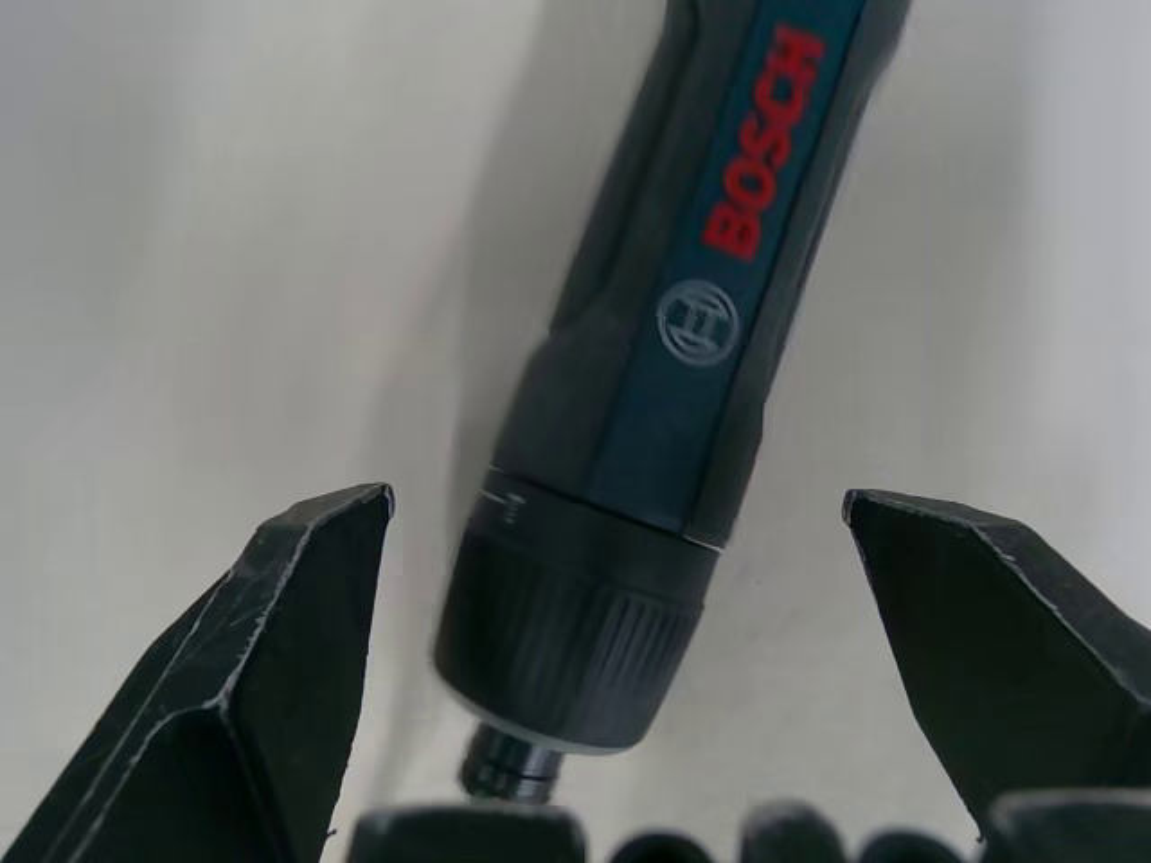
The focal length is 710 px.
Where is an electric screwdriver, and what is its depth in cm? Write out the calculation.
Position in the image: (605, 511)
Opposite edges: (543, 345), (761, 423)
Size in pixels = sqrt((761 - 543)^2 + (423 - 345)^2) = 232 px
True size: about 3.3 cm
Distance = focal length * true size / size in pixels = 710 * 3.3 / 232 = 10.1 cm
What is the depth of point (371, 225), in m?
0.12
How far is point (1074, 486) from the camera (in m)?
0.12
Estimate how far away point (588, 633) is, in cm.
9.2
